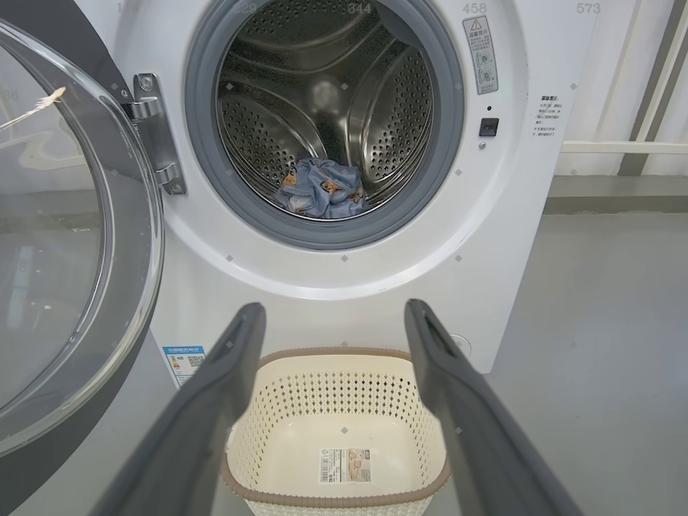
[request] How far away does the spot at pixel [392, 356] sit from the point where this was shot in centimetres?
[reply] ~51.6 cm
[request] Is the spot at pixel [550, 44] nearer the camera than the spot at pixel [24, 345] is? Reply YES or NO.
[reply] NO
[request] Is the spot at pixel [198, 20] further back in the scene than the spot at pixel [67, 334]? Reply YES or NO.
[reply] YES
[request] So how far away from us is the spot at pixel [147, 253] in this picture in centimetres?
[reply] ~27.9 cm
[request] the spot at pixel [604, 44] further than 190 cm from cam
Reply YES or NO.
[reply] NO
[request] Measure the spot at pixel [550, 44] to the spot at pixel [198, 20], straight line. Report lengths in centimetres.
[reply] ~35.4 cm
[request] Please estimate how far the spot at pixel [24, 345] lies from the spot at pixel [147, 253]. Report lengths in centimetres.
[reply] ~10.6 cm
